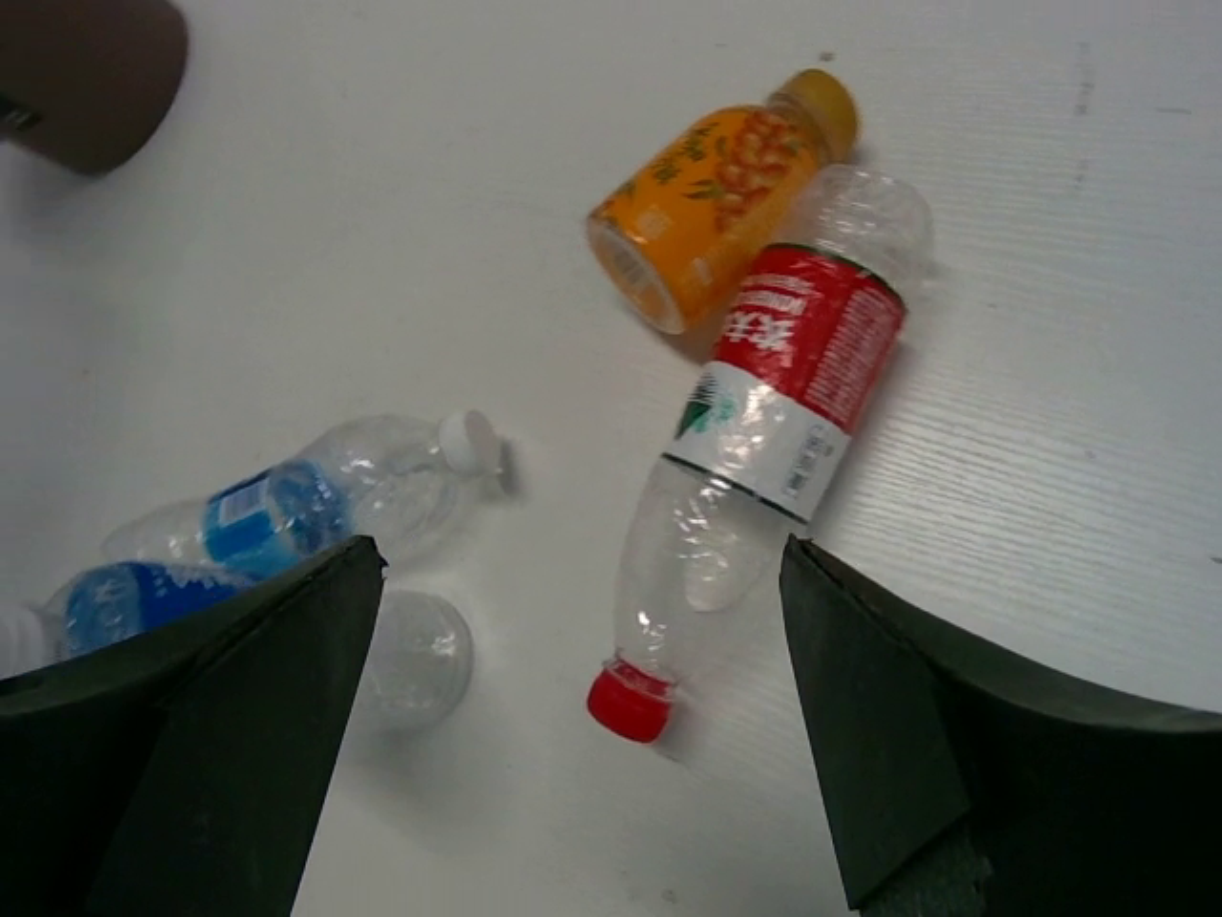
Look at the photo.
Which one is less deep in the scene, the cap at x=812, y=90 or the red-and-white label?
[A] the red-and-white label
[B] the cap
A
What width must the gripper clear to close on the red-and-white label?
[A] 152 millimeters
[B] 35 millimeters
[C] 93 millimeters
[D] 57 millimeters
D
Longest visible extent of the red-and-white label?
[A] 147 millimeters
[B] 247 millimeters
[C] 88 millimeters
C
